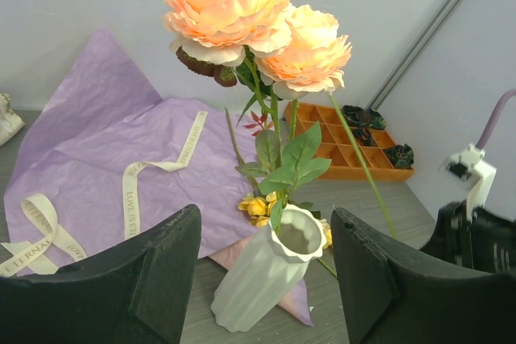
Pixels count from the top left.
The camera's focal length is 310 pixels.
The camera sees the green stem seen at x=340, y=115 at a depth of 90.6 centimeters.
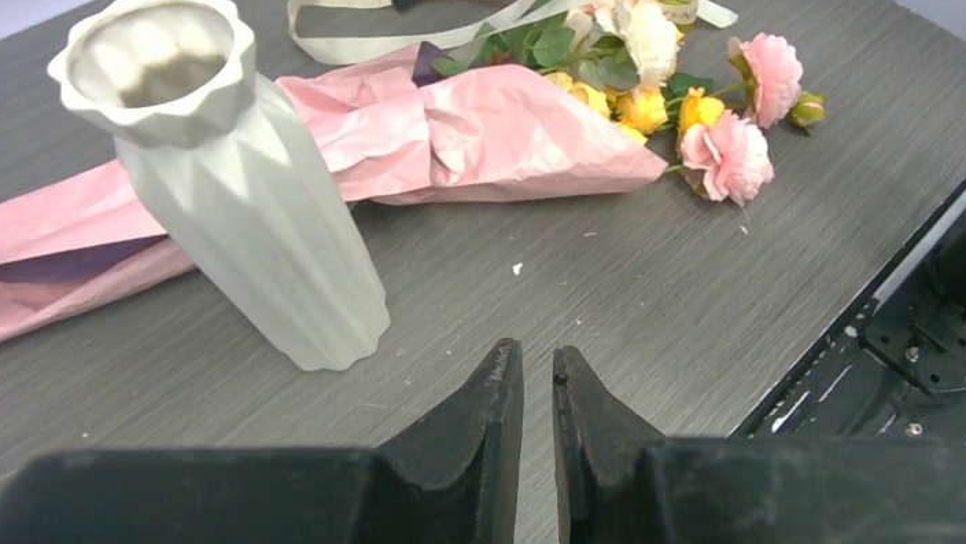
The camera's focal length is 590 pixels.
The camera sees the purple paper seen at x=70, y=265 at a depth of 39.9 centimeters.
